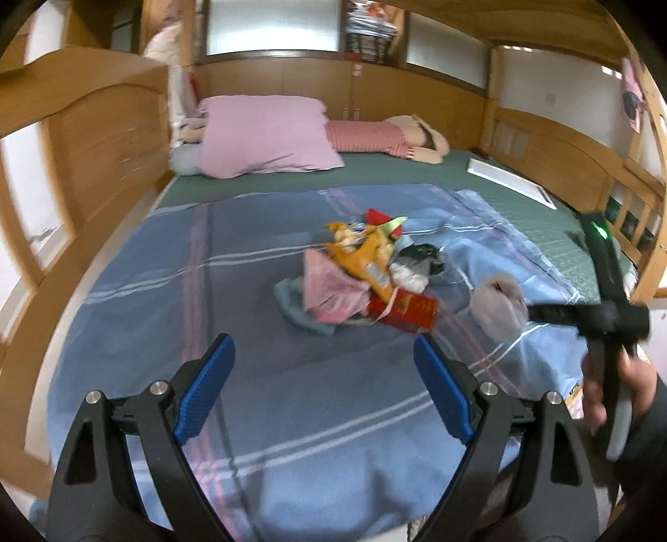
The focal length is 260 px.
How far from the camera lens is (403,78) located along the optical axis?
3.739 ft

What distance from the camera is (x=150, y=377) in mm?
230

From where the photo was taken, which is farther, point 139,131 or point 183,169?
point 183,169

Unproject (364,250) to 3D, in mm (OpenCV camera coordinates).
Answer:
(51, -22, 324)

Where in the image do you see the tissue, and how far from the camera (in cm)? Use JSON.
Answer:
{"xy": [498, 302], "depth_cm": 20.8}

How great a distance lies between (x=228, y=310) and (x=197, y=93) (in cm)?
117.7

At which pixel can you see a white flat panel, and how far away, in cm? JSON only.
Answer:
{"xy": [511, 181], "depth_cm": 99.6}

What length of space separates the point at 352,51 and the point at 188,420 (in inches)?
66.75

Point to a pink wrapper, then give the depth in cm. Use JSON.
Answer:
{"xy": [329, 288], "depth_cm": 28.4}

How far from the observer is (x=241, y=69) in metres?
0.952

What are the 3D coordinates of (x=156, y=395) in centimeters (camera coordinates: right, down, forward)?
(-5.6, 4.3, 6.4)

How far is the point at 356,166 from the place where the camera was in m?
0.867

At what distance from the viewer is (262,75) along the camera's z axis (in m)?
1.000

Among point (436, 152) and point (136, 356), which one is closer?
point (136, 356)

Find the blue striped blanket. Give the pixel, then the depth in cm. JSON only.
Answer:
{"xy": [259, 375], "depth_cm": 25.7}

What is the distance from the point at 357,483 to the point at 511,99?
6.839ft

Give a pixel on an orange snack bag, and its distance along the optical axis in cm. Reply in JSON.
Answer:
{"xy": [363, 261], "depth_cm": 31.7}

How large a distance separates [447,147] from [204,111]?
45.02 inches

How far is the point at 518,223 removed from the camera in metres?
0.623

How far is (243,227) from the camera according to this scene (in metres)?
0.496

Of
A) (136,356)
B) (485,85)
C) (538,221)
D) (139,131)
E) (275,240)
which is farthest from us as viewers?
(485,85)

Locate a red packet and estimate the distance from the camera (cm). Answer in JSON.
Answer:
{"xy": [402, 311], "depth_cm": 32.0}

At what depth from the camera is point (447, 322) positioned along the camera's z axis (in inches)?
12.87
